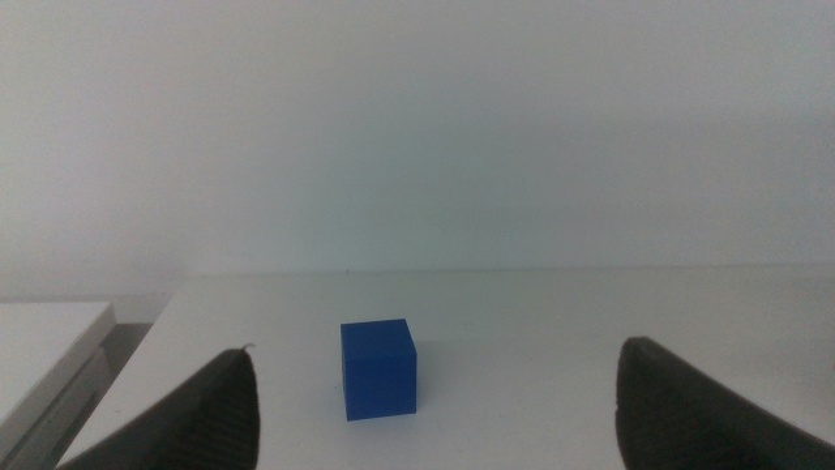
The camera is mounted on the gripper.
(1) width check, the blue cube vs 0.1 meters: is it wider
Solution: No.
